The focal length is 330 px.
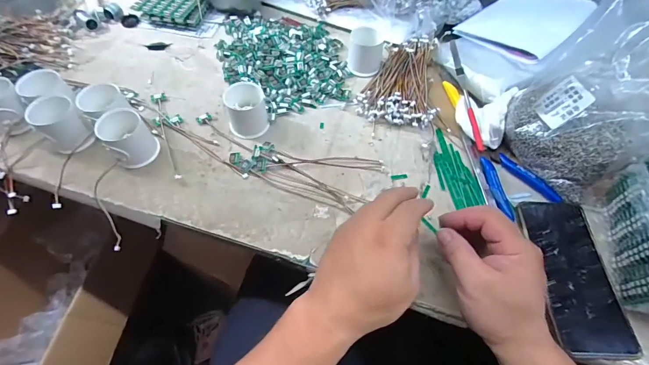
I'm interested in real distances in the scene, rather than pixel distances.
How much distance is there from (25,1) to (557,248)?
3.075 feet

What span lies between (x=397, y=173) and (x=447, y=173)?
0.066 metres

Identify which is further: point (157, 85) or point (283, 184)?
point (157, 85)

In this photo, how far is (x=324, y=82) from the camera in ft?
1.632

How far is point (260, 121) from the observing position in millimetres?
445

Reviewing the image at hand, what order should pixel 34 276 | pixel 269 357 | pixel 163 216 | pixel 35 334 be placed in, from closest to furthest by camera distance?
pixel 269 357, pixel 163 216, pixel 35 334, pixel 34 276

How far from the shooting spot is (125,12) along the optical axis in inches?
22.45

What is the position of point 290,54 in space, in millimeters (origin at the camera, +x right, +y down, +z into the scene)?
(-52, -198, 508)

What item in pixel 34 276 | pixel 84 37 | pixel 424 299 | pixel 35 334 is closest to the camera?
pixel 424 299

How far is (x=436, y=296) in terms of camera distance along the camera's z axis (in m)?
0.347

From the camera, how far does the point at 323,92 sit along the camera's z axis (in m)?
0.487

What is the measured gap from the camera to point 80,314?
0.686m

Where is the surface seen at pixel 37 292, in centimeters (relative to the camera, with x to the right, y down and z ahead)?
(-77.2, 29.7, 88.4)

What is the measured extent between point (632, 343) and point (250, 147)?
46.0 cm

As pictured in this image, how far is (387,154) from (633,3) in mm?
616

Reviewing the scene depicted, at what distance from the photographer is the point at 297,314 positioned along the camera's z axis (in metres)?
0.280

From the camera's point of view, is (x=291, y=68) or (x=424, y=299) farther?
(x=291, y=68)

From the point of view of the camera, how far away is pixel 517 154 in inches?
16.80

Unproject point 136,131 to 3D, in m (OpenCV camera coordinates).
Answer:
(-0.227, -0.061, 0.397)

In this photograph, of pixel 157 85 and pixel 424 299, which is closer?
pixel 424 299

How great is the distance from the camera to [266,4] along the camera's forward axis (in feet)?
1.953

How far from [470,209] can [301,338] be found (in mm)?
198

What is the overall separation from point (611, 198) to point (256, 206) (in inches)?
16.51
